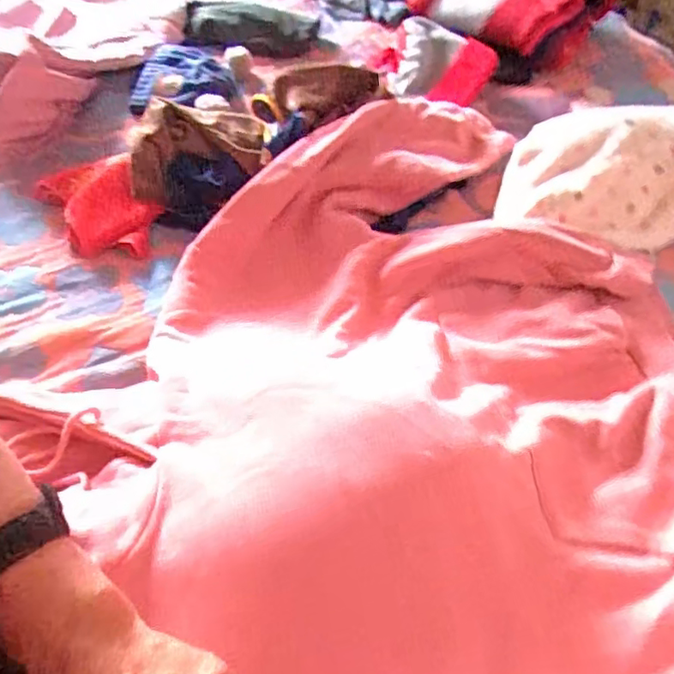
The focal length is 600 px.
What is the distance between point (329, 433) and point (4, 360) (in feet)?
1.31

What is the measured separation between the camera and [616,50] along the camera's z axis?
3.147ft

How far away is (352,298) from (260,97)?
0.32 m

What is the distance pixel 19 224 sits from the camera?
0.77 metres

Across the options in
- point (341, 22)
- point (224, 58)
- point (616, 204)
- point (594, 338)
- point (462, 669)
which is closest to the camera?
point (462, 669)

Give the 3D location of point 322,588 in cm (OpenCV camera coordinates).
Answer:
(-1.0, 17.2, 41.3)

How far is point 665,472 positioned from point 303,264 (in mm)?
438

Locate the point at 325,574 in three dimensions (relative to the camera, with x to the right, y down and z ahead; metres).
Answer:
(-0.008, 0.164, 0.416)

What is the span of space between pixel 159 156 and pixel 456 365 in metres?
0.45

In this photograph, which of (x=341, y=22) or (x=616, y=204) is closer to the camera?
(x=616, y=204)

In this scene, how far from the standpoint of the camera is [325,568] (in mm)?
417

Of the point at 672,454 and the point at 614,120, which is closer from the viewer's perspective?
the point at 672,454

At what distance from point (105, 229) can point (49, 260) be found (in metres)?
0.08

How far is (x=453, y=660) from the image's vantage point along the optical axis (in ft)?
1.40

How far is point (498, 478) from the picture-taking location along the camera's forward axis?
1.676ft

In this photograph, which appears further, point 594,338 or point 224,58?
point 224,58

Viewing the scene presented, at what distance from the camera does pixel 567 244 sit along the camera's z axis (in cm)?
68.7

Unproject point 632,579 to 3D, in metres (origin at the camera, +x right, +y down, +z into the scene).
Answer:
(0.257, 0.210, 0.525)

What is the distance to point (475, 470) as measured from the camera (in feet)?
1.64

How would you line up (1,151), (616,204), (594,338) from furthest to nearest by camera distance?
(1,151) → (616,204) → (594,338)

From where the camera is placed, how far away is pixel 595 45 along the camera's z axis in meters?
0.95

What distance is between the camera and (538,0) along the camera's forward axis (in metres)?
0.95

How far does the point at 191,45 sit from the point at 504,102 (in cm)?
52.3
